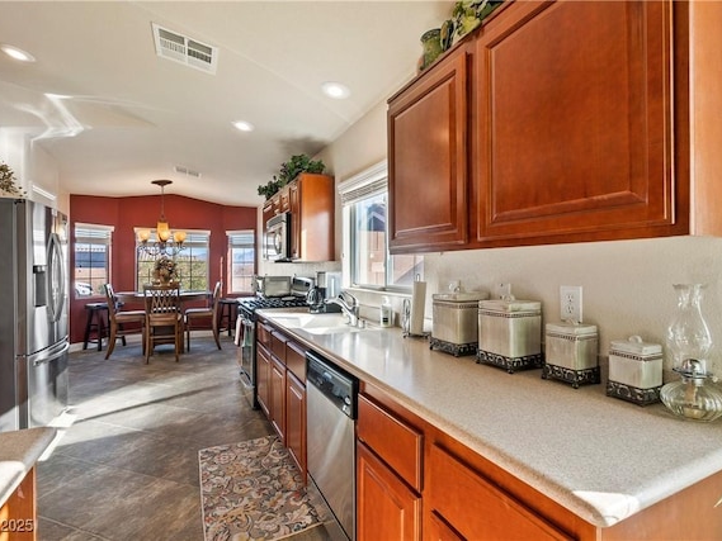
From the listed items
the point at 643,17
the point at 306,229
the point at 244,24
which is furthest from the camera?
the point at 306,229

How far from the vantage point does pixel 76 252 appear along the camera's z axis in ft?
20.6

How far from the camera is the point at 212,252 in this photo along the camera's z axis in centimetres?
741

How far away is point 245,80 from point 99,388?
364cm

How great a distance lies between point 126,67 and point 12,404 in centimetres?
245

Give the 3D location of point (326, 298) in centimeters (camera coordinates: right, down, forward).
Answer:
(-33, 27, 358)

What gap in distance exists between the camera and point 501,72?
116cm

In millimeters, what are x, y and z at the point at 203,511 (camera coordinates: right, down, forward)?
(-835, 1282, 1997)

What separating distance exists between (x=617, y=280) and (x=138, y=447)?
3136 millimetres

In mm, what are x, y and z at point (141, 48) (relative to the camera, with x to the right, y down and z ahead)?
(-1415, -1434, 2432)

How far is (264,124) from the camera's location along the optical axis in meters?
3.39

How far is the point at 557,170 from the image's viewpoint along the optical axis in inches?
39.1

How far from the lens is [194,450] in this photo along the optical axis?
105 inches

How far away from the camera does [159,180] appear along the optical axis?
19.6 ft

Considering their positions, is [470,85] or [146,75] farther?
[146,75]

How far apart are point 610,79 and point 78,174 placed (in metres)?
6.45

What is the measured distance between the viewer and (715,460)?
2.34 feet

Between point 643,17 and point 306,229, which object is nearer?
point 643,17

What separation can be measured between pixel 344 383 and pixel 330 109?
2248 millimetres

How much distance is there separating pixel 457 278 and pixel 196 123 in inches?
121

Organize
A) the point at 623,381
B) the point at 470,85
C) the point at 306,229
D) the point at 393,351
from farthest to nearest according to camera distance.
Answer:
1. the point at 306,229
2. the point at 393,351
3. the point at 470,85
4. the point at 623,381

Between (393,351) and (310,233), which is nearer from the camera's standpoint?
(393,351)

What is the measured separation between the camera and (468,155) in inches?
51.2
